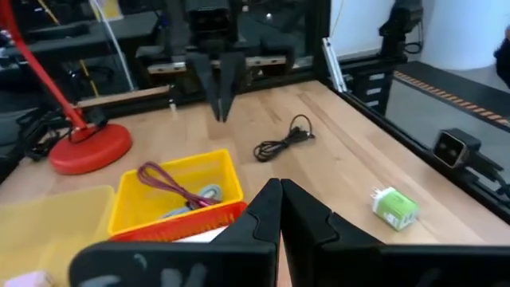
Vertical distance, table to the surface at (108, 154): 1.7cm
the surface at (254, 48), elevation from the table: 19.4cm
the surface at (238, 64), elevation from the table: 18.5cm
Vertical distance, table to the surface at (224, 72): 17.9cm
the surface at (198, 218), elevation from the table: 4.9cm
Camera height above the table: 27.1cm
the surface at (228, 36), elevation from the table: 21.0cm
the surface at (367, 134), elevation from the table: 0.0cm
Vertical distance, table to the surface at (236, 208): 5.0cm
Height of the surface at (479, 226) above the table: 0.0cm
